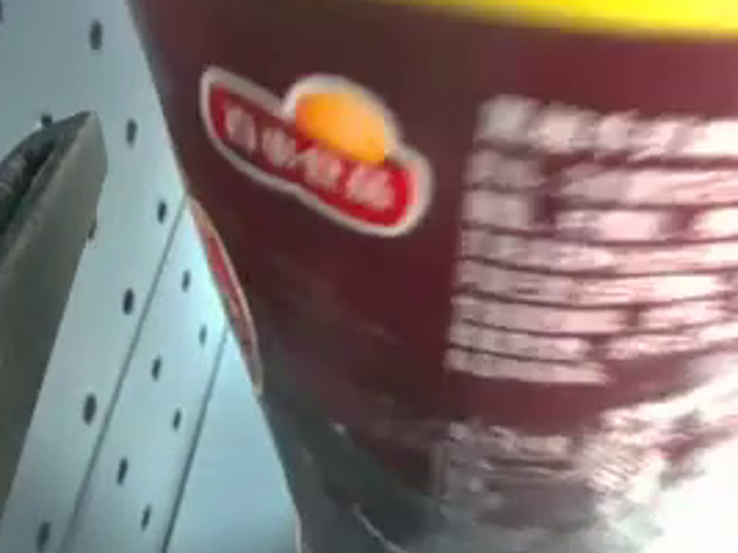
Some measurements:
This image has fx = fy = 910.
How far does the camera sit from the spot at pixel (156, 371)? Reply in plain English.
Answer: The spot at pixel (156, 371) sits 0.223 m from the camera.
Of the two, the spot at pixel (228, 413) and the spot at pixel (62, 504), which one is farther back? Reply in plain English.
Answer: Comparing the spot at pixel (228, 413) with the spot at pixel (62, 504), the object at greater depth is the spot at pixel (228, 413).
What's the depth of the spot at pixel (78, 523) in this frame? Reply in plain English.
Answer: Relative to the camera, the spot at pixel (78, 523) sits at a depth of 0.190 m.
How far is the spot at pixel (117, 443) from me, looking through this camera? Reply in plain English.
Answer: The estimated depth of the spot at pixel (117, 443) from the camera is 0.204 m.
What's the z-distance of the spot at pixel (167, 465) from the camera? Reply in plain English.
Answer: The spot at pixel (167, 465) lies at roughly 0.231 m from the camera.
